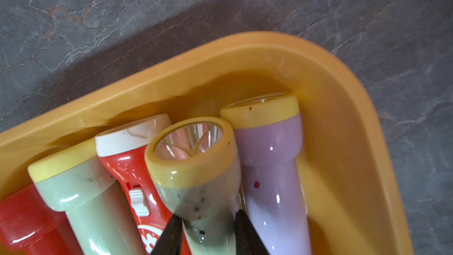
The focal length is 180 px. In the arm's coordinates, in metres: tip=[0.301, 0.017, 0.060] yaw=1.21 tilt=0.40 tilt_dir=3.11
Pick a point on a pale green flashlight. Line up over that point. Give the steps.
Pale green flashlight: pixel (191, 165)
Where the gripper would land: (207, 223)
Error right in the image ≈ -0.003 m
Error up in the image ≈ 0.036 m
Image right, in the arm's axes = (cos(yaw), sin(yaw)) = (cos(1.21), sin(1.21)) = (0.353, 0.936)
Image up, in the arm's axes = (-sin(yaw), cos(yaw)) = (-0.936, 0.353)
Move = error right × image right + error up × image up = -0.003 × (0.353, 0.936) + 0.036 × (-0.936, 0.353) = (-0.035, 0.010) m
Goal = tip + move = (0.301, 0.017) + (-0.035, 0.010) = (0.266, 0.027) m
Length of the move = √((-0.035)² + 0.010²) = 0.036 m
Lined up to begin with (within 0.02 m)? 0.036 ≥ 0.02, so no
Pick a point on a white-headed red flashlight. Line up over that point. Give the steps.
White-headed red flashlight: pixel (126, 165)
Where the gripper would land: (207, 223)
Error right in the image ≈ -0.048 m
Error up in the image ≈ 0.027 m
Image right, in the arm's axes = (cos(yaw), sin(yaw)) = (cos(1.21), sin(1.21)) = (0.353, 0.936)
Image up, in the arm's axes = (-sin(yaw), cos(yaw)) = (-0.936, 0.353)
Move = error right × image right + error up × image up = -0.048 × (0.353, 0.936) + 0.027 × (-0.936, 0.353) = (-0.042, -0.035) m
Goal = tip + move = (0.301, 0.017) + (-0.042, -0.035) = (0.259, -0.018) m
Length of the move = √((-0.042)² + (-0.035)²) = 0.055 m
Lined up to begin with (within 0.02 m)? 0.055 ≥ 0.02, so no
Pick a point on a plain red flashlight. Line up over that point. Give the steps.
Plain red flashlight: pixel (25, 221)
Where the gripper would land: (207, 223)
Error right in the image ≈ -0.118 m
Error up in the image ≈ -0.011 m
Image right, in the arm's axes = (cos(yaw), sin(yaw)) = (cos(1.21), sin(1.21)) = (0.353, 0.936)
Image up, in the arm's axes = (-sin(yaw), cos(yaw)) = (-0.936, 0.353)
Move = error right × image right + error up × image up = -0.118 × (0.353, 0.936) + (-0.011) × (-0.936, 0.353) = (-0.031, -0.114) m
Goal = tip + move = (0.301, 0.017) + (-0.031, -0.114) = (0.270, -0.097) m
Length of the move = √((-0.031)² + (-0.114)²) = 0.118 m
Lined up to begin with (within 0.02 m)? 0.118 ≥ 0.02, so no
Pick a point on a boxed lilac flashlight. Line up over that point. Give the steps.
Boxed lilac flashlight: pixel (270, 158)
Where the gripper would land: (207, 223)
Error right in the image ≈ 0.034 m
Error up in the image ≈ 0.032 m
Image right, in the arm's axes = (cos(yaw), sin(yaw)) = (cos(1.21), sin(1.21)) = (0.353, 0.936)
Image up, in the arm's axes = (-sin(yaw), cos(yaw)) = (-0.936, 0.353)
Move = error right × image right + error up × image up = 0.034 × (0.353, 0.936) + 0.032 × (-0.936, 0.353) = (-0.018, 0.043) m
Goal = tip + move = (0.301, 0.017) + (-0.018, 0.043) = (0.283, 0.060) m
Length of the move = √((-0.018)² + 0.043²) = 0.047 m
Lined up to begin with (within 0.02 m)? 0.047 ≥ 0.02, so no
